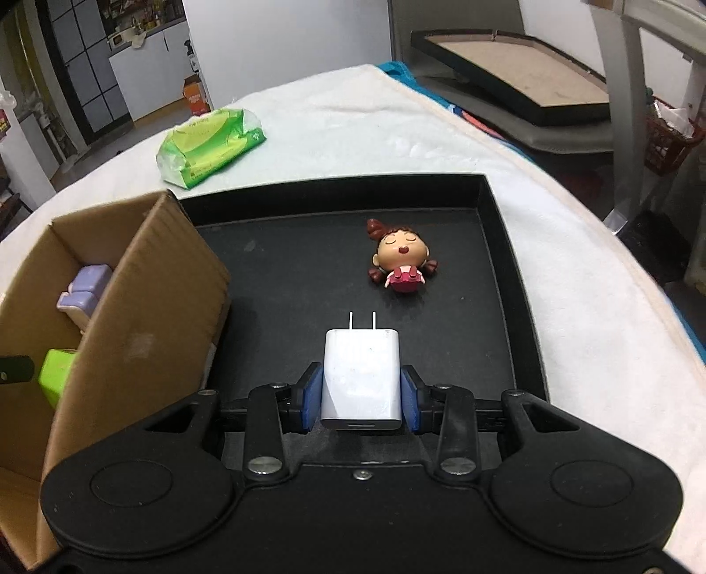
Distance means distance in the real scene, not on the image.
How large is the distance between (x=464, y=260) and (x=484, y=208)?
0.047 meters

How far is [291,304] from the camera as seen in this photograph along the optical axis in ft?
0.708

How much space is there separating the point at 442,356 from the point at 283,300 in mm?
109

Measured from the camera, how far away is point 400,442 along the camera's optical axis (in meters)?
0.158

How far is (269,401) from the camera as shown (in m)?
0.085

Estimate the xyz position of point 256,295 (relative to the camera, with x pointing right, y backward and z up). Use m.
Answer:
(-0.075, -0.223, -0.003)

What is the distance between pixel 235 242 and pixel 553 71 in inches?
29.13

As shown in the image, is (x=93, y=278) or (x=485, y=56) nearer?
(x=93, y=278)

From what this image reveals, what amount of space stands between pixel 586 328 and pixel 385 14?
5.405 feet

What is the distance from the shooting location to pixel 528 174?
0.274m

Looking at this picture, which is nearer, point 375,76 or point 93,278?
point 93,278

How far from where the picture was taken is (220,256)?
250 mm

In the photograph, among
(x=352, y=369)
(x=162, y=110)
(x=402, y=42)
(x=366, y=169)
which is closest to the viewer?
(x=352, y=369)

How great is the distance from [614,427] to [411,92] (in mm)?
477

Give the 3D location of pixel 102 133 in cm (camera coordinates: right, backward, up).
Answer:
(-249.9, -213.8, 151.4)

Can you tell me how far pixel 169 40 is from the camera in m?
1.560

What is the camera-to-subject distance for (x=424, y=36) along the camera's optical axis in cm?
50.0

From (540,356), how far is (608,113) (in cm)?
57.5

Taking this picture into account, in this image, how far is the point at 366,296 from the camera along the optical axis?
0.213 m

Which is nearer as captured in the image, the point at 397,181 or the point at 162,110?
the point at 397,181

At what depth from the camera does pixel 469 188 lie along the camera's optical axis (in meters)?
0.238

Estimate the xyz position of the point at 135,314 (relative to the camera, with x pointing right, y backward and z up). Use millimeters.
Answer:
(-100, -120, -11)

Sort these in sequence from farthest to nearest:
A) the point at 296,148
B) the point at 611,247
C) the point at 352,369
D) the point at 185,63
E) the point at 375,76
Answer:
the point at 185,63 > the point at 375,76 > the point at 296,148 > the point at 611,247 > the point at 352,369
